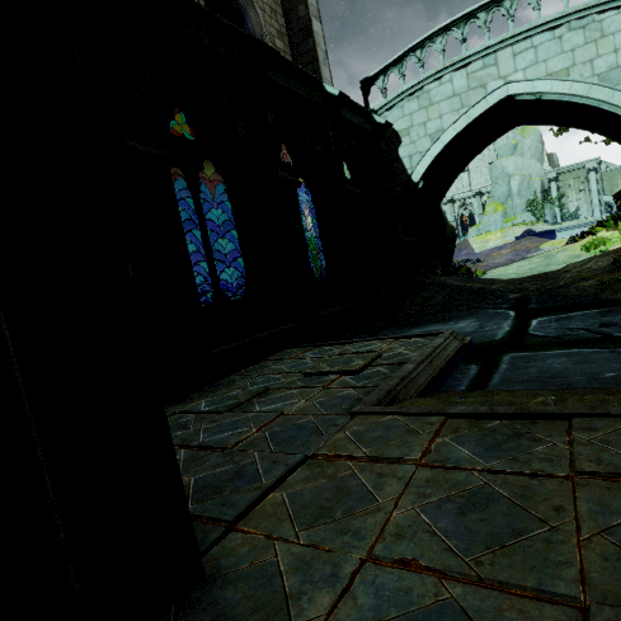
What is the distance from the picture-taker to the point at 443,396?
4.03 m

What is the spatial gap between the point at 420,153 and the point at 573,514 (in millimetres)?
13433

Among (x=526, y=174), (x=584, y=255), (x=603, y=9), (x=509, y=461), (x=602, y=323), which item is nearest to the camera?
(x=509, y=461)

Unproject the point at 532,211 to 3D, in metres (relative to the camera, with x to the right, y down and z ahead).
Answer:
(23.50, -10.40, 42.25)

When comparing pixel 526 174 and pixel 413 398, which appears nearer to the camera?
pixel 413 398

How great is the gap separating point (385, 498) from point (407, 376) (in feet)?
7.44

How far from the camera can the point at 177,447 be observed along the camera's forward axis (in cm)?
365

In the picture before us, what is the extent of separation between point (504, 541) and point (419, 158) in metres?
13.6

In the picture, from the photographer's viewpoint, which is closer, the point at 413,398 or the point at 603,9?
the point at 413,398

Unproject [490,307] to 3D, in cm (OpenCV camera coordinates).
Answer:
(444, -5, 980)

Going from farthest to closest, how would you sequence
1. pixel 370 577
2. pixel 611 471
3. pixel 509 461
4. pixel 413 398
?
pixel 413 398 > pixel 509 461 > pixel 611 471 > pixel 370 577

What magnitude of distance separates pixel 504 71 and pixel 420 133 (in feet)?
9.20

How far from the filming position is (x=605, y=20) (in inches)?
412

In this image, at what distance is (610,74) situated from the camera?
1057 cm

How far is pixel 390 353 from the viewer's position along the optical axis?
5574mm

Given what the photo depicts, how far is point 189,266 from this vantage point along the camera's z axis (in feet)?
19.4

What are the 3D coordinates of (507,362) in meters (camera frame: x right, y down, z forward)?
(2.52, 0.67, 5.08)

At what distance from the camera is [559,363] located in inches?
181

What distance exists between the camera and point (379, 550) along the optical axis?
1777 millimetres

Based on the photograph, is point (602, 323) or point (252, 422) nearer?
point (252, 422)

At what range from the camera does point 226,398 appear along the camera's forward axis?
4.98 metres

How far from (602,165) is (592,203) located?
12.5 ft

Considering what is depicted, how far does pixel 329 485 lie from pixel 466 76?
13.7 meters
